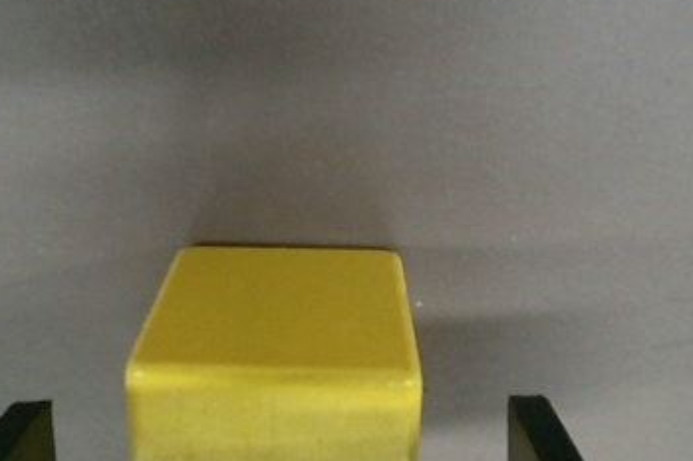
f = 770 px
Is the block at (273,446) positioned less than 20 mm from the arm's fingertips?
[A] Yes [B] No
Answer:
[B]
